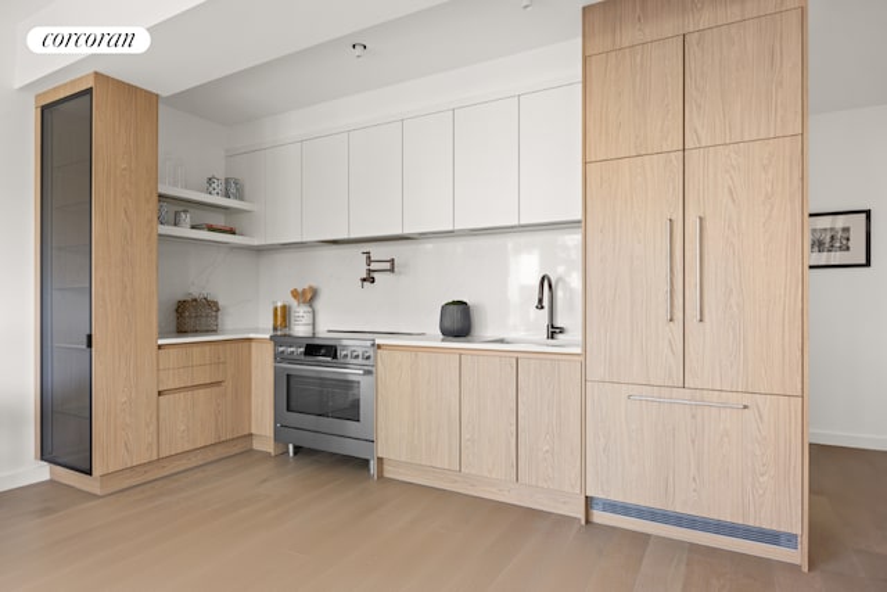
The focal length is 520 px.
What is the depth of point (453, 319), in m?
3.340
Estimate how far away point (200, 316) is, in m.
3.892
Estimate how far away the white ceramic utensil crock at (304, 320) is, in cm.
406.6
